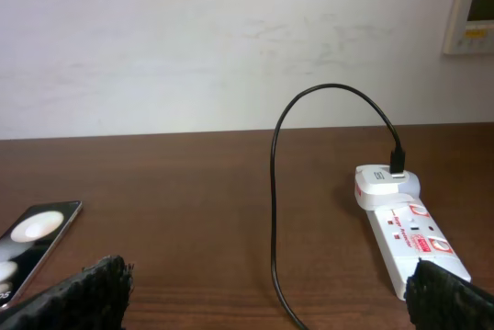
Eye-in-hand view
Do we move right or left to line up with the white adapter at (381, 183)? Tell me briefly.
Confirmed: right.
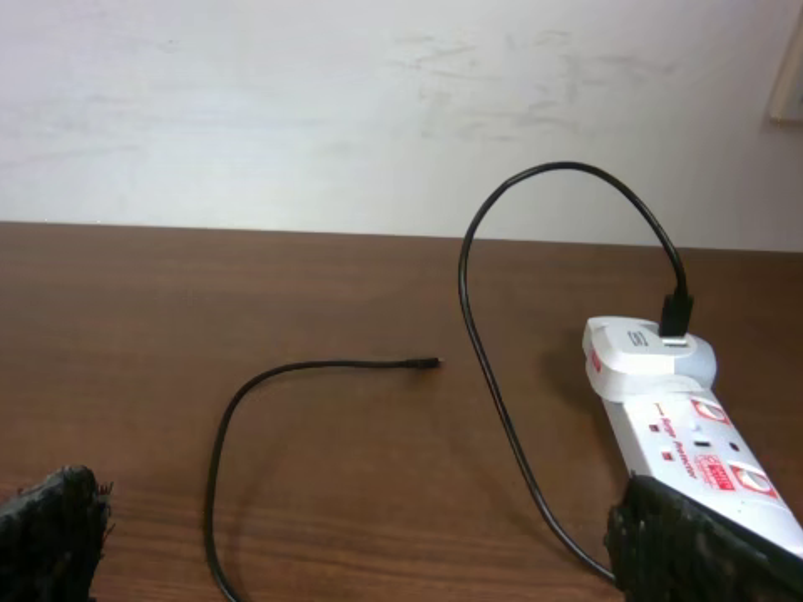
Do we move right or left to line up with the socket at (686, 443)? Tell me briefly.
Confirmed: right.
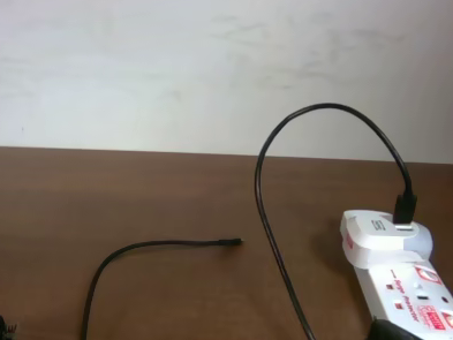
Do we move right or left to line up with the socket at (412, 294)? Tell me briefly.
Confirmed: right.
